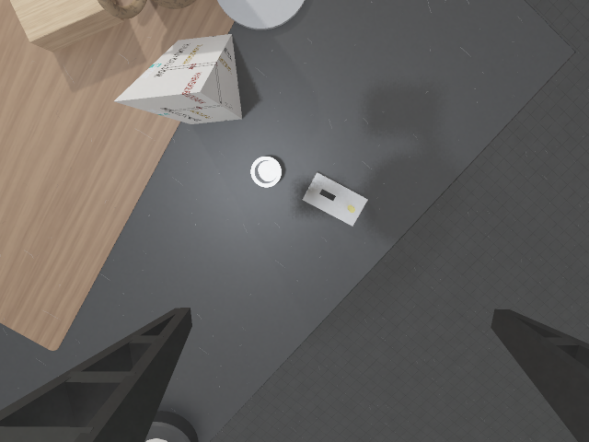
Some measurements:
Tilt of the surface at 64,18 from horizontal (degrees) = 0
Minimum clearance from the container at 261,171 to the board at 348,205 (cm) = 3
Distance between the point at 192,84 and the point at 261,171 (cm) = 15
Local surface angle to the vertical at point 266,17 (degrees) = 90
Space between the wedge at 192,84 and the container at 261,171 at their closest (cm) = 5
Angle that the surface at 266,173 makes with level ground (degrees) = 0
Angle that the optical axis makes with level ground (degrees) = 79
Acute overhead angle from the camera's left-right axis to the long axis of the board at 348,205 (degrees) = 28
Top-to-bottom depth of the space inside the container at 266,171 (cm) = 2
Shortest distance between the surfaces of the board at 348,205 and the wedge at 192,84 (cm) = 10
